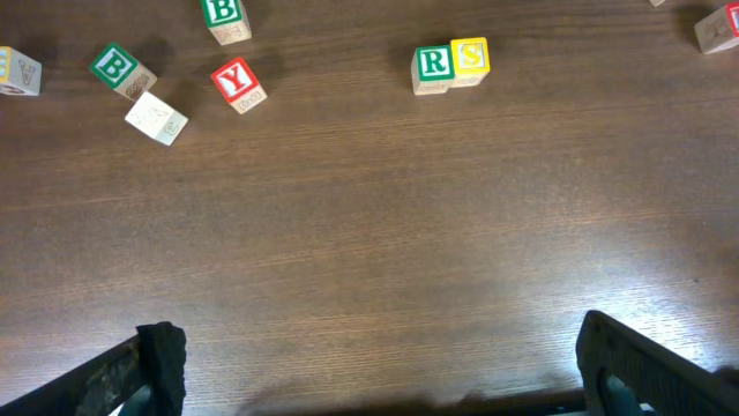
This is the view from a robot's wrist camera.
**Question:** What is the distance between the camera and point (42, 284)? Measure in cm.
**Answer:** Approx. 32.3 cm.

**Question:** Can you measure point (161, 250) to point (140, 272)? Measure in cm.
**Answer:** Approx. 2.6 cm.

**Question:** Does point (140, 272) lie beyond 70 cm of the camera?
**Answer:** No.

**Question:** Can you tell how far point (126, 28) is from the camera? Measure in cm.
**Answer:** Approx. 34.0 cm.

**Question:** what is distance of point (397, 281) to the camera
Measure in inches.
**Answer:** Approx. 13.0 in.

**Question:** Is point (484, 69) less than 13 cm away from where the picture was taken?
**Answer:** No.

